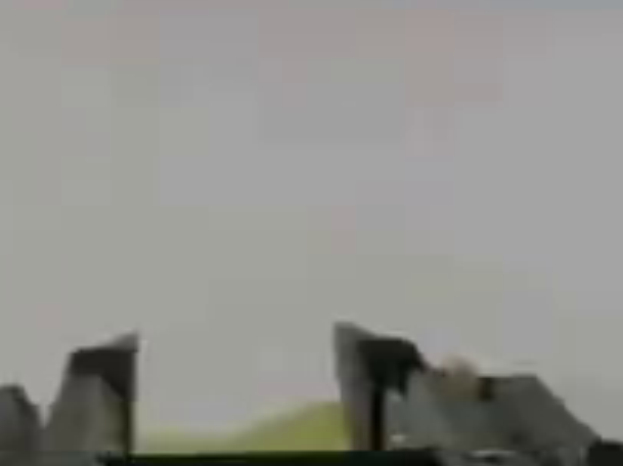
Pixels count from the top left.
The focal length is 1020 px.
Comparing pixel <219, 397> with pixel <501, 240>, the object at greater depth is pixel <501, 240>.
Comparing pixel <526, 173> with pixel <526, 308>, the object at greater depth is pixel <526, 173>.
Comparing pixel <336, 200> with pixel <148, 354>, the object at greater depth is pixel <336, 200>.
